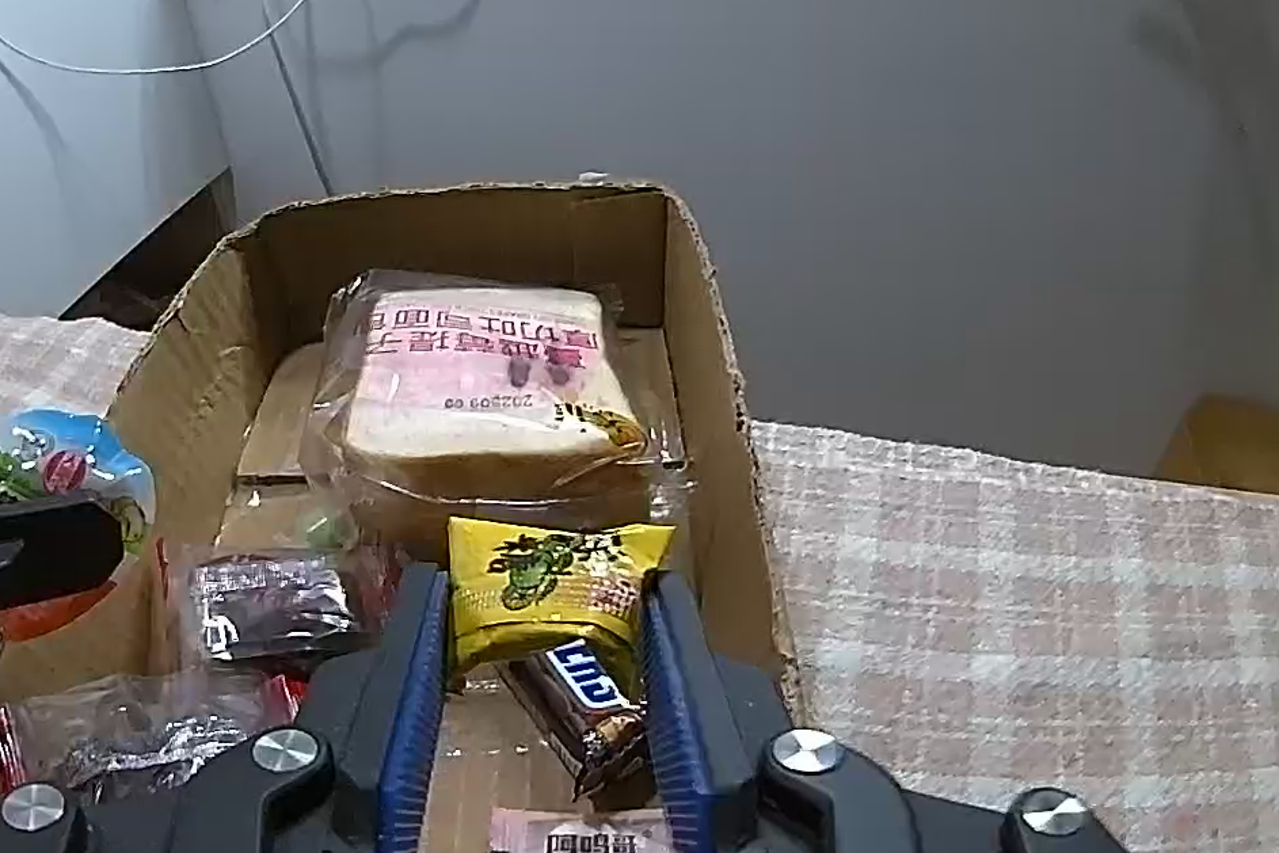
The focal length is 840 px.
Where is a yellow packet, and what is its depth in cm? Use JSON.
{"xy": [554, 590], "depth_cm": 11.3}
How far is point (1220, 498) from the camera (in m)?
0.22
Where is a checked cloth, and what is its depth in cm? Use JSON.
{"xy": [1074, 609], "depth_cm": 20.2}
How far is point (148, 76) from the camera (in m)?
0.66
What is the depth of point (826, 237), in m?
0.62
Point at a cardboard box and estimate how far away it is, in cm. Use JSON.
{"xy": [722, 366], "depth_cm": 21.4}
